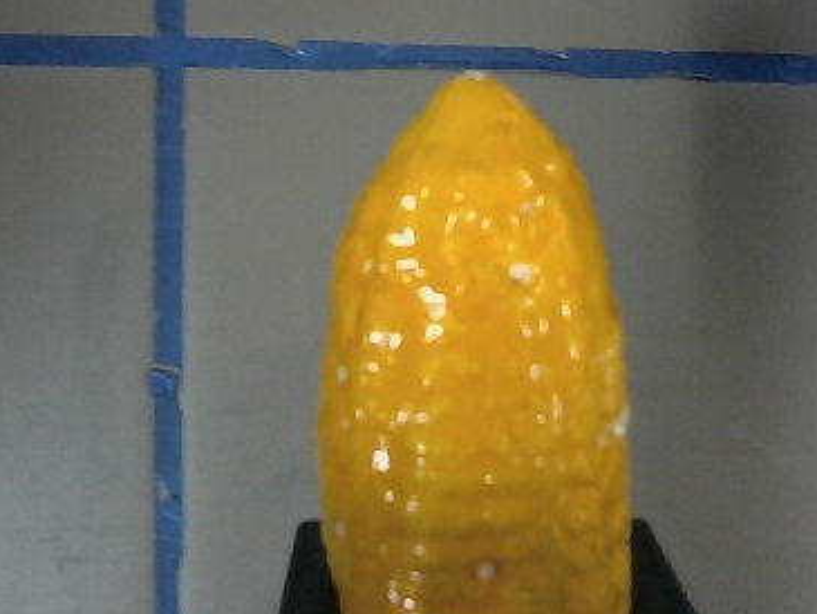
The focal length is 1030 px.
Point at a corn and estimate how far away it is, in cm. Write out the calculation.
Position in the image: (475, 377)
Opposite edges: (320, 412), (625, 409)
Span in the image = sqrt((625 - 320)**2 + (412 - 409)**2) = 305 px
True span ~ 4.0 cm
Distance from the camera = focal length * true span / span in the image = 1030 * 4.0 / 305 = 13.5 cm
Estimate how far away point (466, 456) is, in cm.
12.5
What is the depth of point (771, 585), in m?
0.359
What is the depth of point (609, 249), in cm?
34.8
